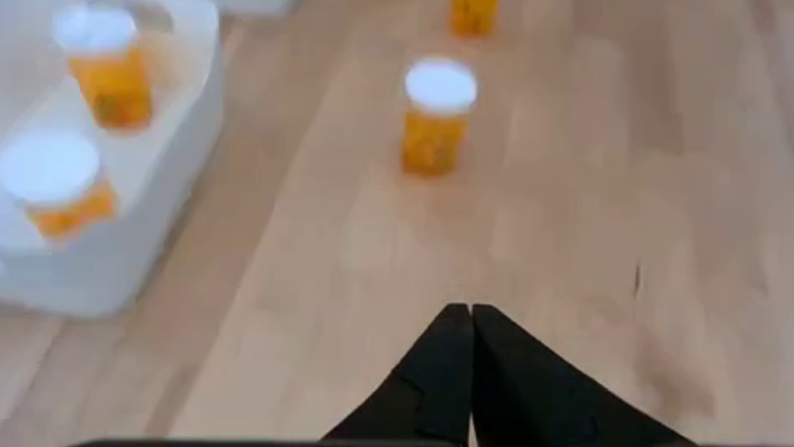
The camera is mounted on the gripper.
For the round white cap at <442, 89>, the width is 4.5 centimetres.
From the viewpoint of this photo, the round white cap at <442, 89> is 34.8 centimetres away.
